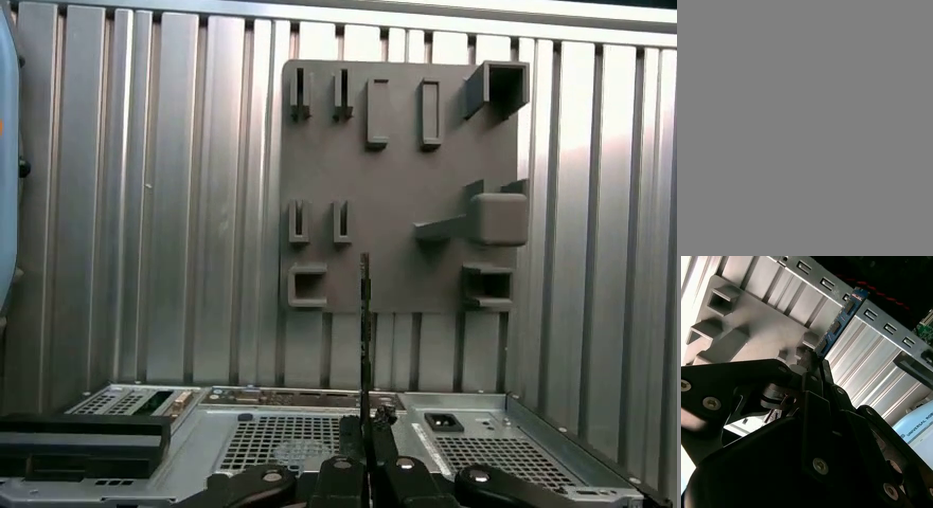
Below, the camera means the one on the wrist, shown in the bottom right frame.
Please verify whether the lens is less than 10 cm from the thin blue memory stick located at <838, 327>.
no
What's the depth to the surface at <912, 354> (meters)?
~0.193 m
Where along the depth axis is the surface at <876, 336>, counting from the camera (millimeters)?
~358 mm
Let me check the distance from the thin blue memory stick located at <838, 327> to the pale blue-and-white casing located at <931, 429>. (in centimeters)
~36.4 cm
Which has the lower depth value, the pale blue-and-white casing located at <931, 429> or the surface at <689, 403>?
the surface at <689, 403>
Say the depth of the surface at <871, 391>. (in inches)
~16.2 in
